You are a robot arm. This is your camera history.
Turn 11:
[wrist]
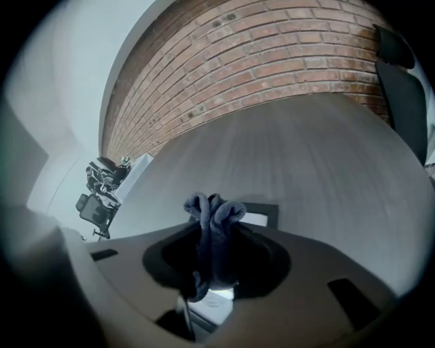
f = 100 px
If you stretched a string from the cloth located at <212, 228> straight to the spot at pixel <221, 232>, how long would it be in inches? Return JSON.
{"value_in": 0.4}
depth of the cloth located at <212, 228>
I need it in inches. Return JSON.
{"value_in": 3.4}
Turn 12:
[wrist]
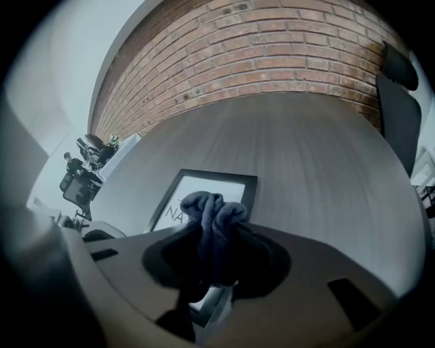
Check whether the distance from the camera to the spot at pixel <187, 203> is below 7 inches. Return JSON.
{"value": true}
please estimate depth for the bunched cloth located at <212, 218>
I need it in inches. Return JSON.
{"value_in": 3.6}
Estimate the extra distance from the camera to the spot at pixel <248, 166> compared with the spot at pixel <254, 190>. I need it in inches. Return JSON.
{"value_in": 1.6}
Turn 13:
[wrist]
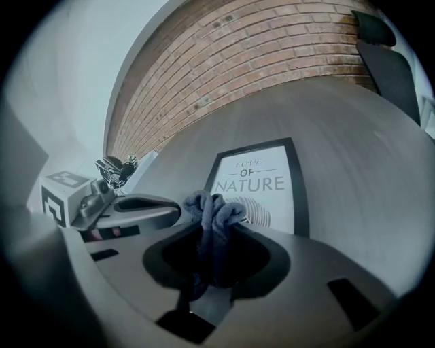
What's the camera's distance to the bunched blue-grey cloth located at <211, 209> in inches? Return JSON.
{"value_in": 4.0}
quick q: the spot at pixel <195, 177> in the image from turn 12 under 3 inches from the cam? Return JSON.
{"value": false}
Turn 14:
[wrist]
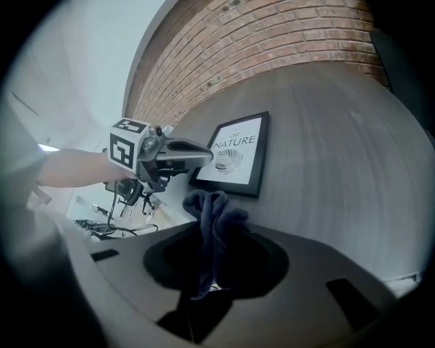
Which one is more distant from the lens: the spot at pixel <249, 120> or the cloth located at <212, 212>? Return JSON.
{"value": "spot at pixel <249, 120>"}
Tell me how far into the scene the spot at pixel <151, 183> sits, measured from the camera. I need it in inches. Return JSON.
{"value_in": 8.0}
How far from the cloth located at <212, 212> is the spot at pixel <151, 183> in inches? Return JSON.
{"value_in": 6.9}
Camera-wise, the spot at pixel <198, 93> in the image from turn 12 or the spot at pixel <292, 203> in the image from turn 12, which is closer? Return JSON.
{"value": "spot at pixel <292, 203> in the image from turn 12"}
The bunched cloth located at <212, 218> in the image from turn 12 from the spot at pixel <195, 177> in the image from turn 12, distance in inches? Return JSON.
{"value_in": 4.3}
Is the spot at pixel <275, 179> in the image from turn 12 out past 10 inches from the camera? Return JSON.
{"value": false}
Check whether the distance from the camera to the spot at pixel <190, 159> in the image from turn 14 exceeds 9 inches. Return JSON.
{"value": false}
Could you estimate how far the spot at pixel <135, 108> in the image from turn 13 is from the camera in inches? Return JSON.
{"value_in": 28.7}
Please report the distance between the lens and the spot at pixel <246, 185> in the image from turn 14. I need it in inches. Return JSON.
{"value_in": 6.2}
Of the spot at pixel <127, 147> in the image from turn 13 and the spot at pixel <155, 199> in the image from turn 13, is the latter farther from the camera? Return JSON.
{"value": false}
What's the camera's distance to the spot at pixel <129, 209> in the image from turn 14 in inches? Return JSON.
{"value_in": 110.2}
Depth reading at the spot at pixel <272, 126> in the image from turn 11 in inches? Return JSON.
{"value_in": 10.9}
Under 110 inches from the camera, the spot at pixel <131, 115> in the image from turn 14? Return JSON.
{"value": true}
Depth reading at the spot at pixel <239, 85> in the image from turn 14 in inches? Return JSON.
{"value_in": 19.2}
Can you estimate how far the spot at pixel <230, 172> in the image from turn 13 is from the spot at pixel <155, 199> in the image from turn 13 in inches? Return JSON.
{"value_in": 5.2}
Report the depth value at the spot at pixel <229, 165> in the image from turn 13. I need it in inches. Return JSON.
{"value_in": 7.8}
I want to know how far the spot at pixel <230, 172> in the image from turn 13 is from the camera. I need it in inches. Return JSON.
{"value_in": 7.3}
